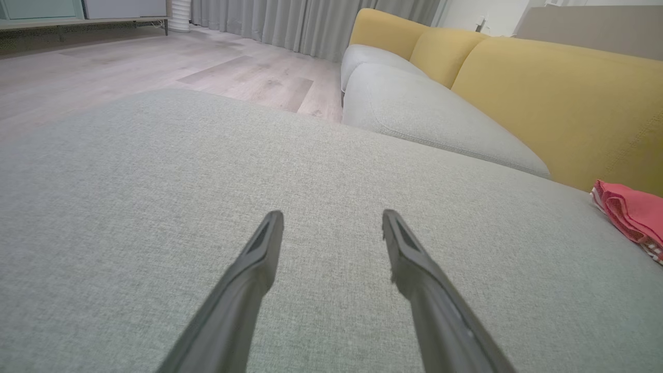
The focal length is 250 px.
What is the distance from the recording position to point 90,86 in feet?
3.76

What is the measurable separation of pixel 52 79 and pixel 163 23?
1.94 metres

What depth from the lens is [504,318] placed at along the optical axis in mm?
189

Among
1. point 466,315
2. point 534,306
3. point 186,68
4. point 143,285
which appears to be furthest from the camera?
point 186,68

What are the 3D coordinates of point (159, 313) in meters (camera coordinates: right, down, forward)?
(-0.099, 0.067, 0.142)

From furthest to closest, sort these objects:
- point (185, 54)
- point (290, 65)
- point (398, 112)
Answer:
1. point (290, 65)
2. point (185, 54)
3. point (398, 112)

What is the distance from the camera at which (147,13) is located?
6.623 ft

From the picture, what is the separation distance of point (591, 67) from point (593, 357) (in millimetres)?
922

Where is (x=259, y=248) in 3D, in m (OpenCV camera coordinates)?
(-0.023, 0.016, 0.081)

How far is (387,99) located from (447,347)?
0.82 m

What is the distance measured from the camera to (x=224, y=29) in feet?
10.69

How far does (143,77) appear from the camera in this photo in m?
1.38

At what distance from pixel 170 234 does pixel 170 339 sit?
7.2cm

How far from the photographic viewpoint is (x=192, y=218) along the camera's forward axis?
193 millimetres

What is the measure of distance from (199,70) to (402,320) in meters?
2.04

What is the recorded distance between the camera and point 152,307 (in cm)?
14.4

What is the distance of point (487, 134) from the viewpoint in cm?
71.2

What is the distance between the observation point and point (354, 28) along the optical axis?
2509 millimetres

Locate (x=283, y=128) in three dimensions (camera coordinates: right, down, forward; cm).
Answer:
(-6.9, -9.8, 35.9)

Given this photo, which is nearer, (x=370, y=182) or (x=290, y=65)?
(x=370, y=182)

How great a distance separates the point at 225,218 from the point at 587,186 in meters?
0.89

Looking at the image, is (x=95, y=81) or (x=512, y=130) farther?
(x=95, y=81)

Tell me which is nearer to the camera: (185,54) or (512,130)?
(512,130)
